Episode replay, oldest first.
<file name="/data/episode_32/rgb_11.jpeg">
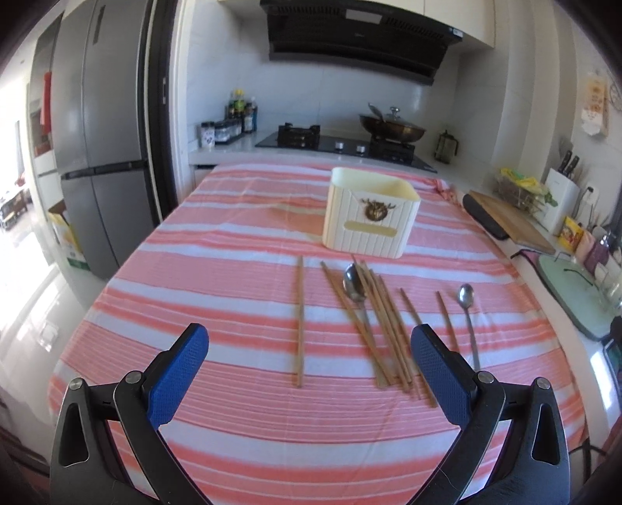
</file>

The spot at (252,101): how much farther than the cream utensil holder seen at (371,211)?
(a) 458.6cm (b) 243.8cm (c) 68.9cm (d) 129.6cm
c
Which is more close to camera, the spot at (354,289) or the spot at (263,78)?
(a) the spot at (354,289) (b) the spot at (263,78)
a
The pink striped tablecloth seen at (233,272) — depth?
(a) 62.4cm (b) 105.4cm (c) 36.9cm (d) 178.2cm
c
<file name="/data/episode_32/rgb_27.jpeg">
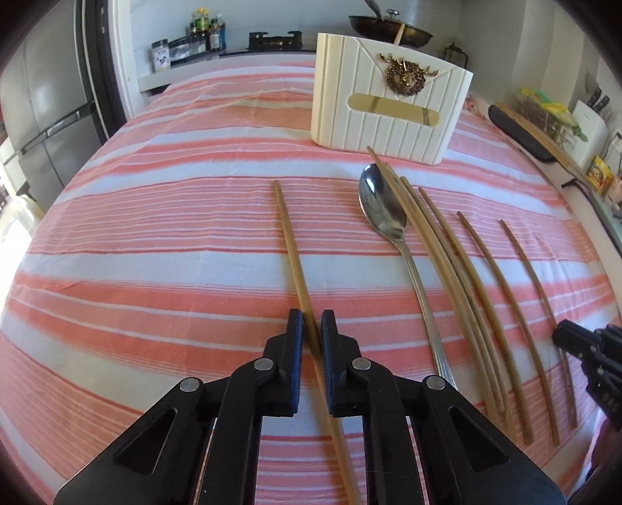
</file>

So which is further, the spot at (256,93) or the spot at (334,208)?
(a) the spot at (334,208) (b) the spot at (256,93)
b
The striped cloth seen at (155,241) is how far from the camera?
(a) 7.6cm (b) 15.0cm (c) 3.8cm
b
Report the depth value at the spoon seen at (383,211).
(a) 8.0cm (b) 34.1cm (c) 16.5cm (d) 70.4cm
c
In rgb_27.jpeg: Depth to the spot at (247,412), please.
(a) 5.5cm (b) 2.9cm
a
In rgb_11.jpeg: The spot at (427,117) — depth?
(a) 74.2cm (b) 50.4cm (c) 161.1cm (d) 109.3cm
d
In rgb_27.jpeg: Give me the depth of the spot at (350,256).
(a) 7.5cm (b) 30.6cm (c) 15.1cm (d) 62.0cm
c
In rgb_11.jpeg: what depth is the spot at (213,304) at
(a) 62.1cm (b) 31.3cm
b
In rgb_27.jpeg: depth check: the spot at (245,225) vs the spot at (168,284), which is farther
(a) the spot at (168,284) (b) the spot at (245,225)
b
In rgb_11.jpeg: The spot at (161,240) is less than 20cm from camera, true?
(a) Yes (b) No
b
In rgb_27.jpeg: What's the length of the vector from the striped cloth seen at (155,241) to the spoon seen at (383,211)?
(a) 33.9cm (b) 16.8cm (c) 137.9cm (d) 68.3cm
b
